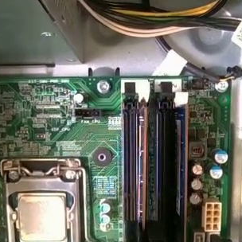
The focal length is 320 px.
**Question:** Let me know the depth of the processor socket located at (41, 219). Round it.
**Answer:** about 0.19 meters

**Question:** Camera distance of the point at (49, 98)? Round it.
**Answer:** about 0.20 meters

**Question:** depth of the point at (76, 35)
Round it.
**Answer:** about 0.17 meters

**Question:** Camera-to-point at (148, 24) range? Round it.
**Answer:** about 0.19 meters

**Question:** Which has the lower depth value, the point at (92, 48) or the point at (145, 100)?
**Answer:** the point at (145, 100)

